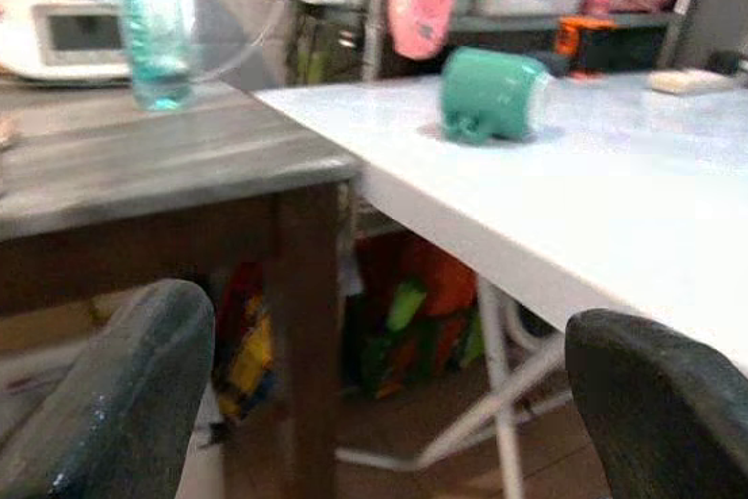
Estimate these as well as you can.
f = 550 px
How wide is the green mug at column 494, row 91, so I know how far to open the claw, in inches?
3.9in
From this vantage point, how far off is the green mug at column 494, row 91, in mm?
532mm
